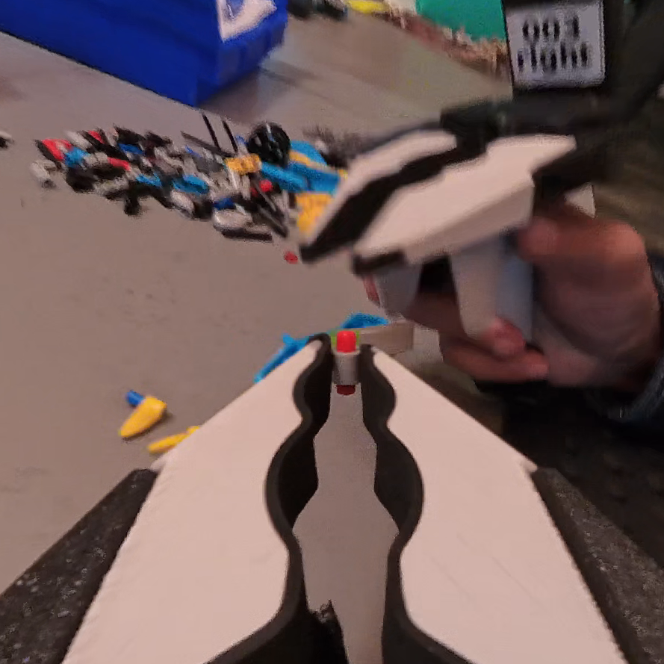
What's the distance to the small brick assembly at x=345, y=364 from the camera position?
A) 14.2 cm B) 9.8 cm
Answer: A
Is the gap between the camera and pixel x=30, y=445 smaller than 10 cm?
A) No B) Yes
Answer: A
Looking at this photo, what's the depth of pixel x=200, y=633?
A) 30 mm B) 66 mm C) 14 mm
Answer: B
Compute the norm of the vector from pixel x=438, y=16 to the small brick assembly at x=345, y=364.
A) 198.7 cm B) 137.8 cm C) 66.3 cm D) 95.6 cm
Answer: B
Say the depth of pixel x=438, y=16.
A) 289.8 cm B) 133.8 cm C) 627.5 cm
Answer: B
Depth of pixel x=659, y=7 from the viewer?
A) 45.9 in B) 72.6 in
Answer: A
